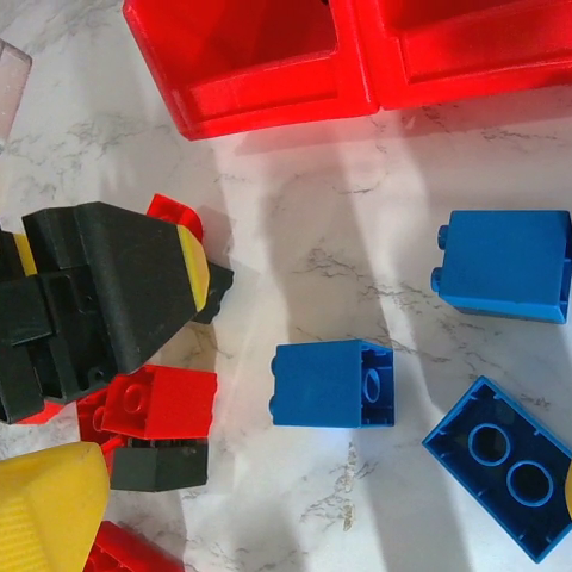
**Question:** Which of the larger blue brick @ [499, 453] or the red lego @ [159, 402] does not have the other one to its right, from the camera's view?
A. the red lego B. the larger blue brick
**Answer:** B. the larger blue brick

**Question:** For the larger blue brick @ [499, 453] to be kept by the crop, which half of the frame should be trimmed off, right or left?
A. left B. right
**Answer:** A. left

